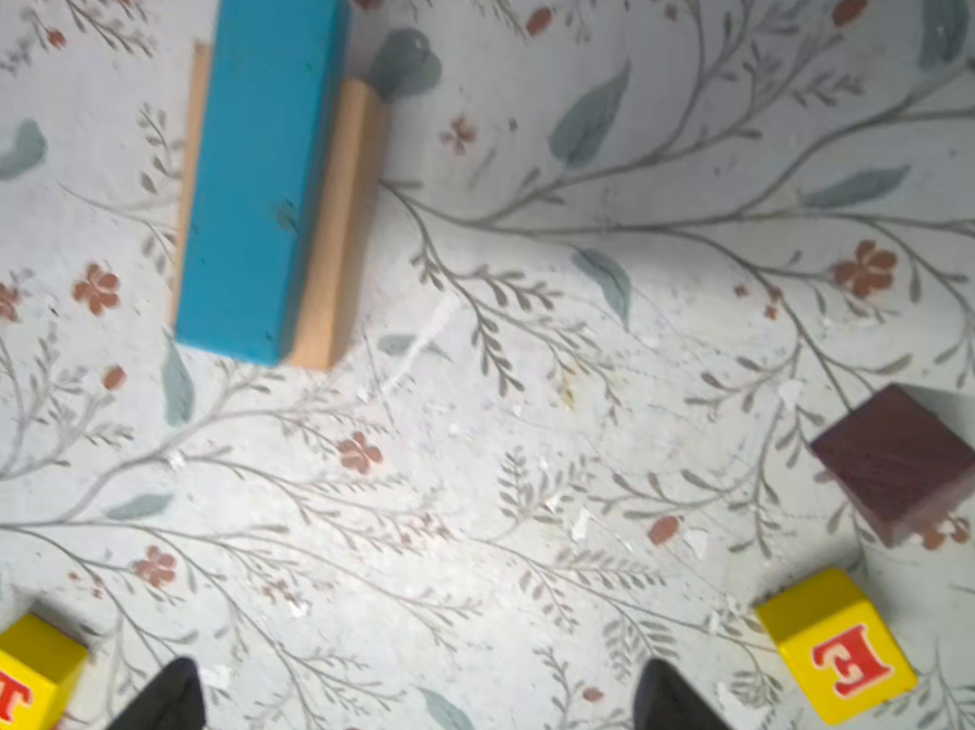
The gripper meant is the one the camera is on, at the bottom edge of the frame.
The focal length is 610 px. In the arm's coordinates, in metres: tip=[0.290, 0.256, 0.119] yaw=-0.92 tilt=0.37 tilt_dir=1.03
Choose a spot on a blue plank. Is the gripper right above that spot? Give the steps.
Blue plank: pixel (260, 164)
Spot straight below the gripper: (460, 466)
Gap right in the picture: about -0.048 m
Gap up in the picture: about 0.086 m
Picture right, in the arm's axes = (cos(yaw), sin(yaw)) = (cos(-0.92), sin(-0.92)) = (0.606, -0.796)
Picture up, in the arm's axes = (-sin(yaw), cos(yaw)) = (0.796, 0.606)
Move = gap right * picture right + gap up * picture up = -0.048 * (0.606, -0.796) + 0.086 * (0.796, 0.606) = (0.039, 0.090) m
Target = tip + move = (0.290, 0.256) + (0.039, 0.090) = (0.329, 0.346) m
Length of the move = sqrt(0.039^2 + 0.090^2) = 0.098 m
Lined up (within 0.02 m)? 0.098 >= 0.02, so no
